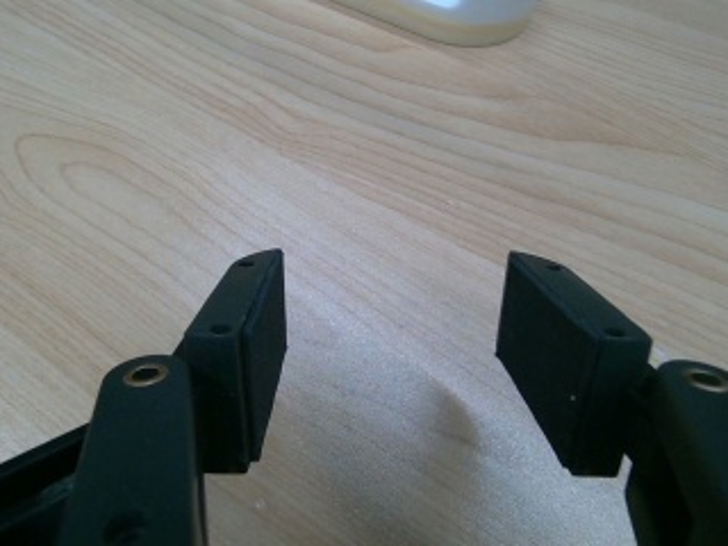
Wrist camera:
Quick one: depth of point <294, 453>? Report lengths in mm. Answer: 110 millimeters
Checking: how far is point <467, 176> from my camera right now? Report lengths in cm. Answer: 16.5 centimeters
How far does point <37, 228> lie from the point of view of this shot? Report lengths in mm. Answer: 137 millimeters
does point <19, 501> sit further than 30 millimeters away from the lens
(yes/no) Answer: yes
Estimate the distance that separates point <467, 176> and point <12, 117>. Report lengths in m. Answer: 0.153 meters
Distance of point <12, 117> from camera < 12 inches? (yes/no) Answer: yes
